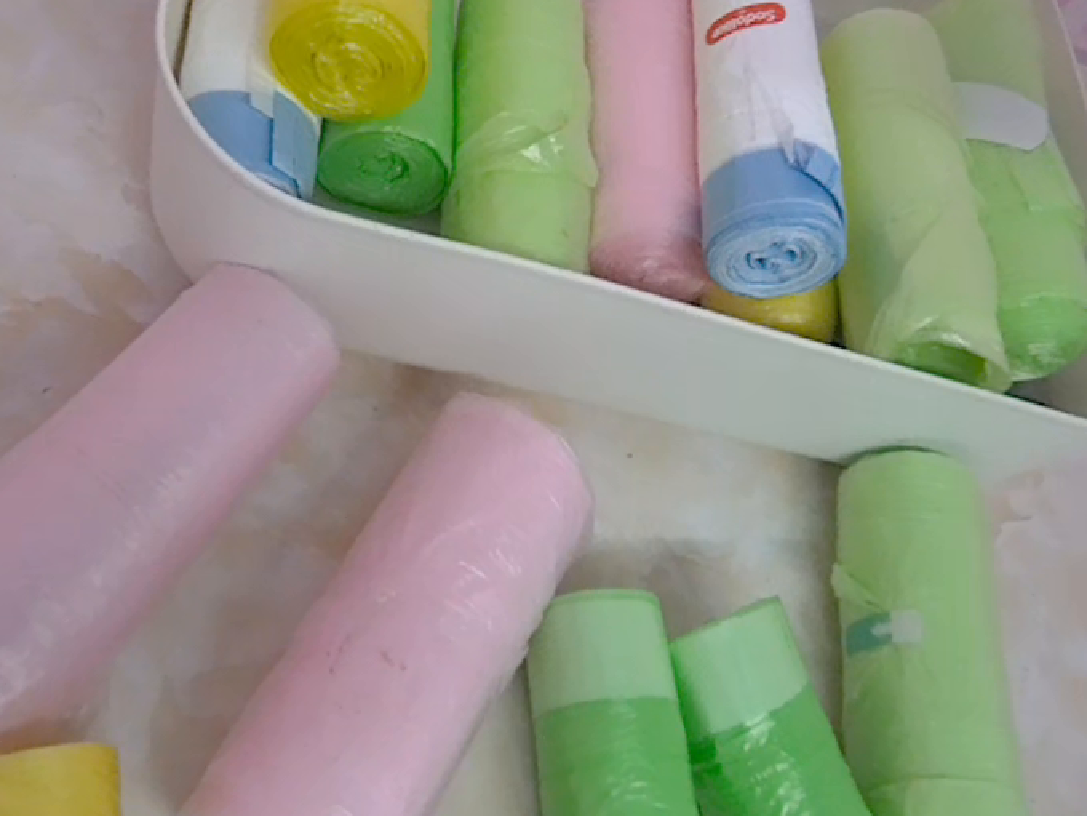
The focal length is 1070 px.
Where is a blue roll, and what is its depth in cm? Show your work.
Location: (774, 192)
Opposite edges: (770, 149), (778, 296)
Apparent size = sqrt((778 - 770)^2 + (296 - 149)^2) = 147 px
True size: about 4.5 cm
Distance from the camera = focal length * true size / apparent size = 1070 * 4.5 / 147 = 32.8 cm
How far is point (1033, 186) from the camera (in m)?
0.378
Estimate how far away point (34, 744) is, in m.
0.236
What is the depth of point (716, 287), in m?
0.376
